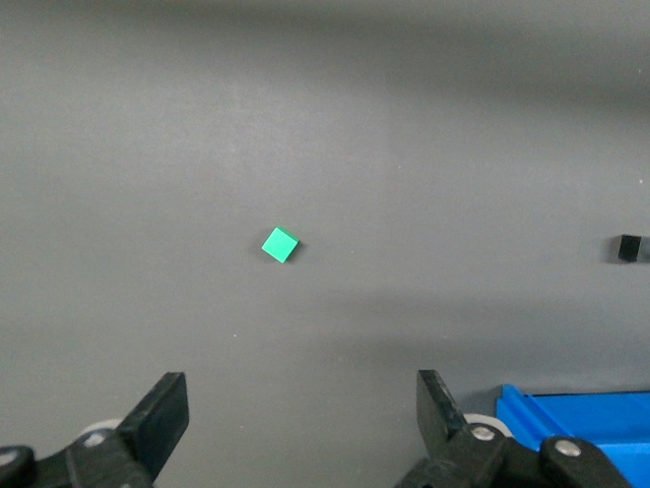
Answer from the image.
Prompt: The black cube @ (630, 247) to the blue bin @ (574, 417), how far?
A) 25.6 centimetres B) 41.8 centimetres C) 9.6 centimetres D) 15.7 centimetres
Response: A)

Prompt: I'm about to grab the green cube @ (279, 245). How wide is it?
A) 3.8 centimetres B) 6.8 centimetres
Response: A)

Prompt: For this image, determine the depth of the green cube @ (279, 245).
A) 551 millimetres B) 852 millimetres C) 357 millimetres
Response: A)

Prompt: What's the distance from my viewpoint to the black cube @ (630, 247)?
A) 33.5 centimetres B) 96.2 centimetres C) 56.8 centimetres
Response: C)

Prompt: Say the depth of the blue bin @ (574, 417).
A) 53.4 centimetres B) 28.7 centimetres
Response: A)

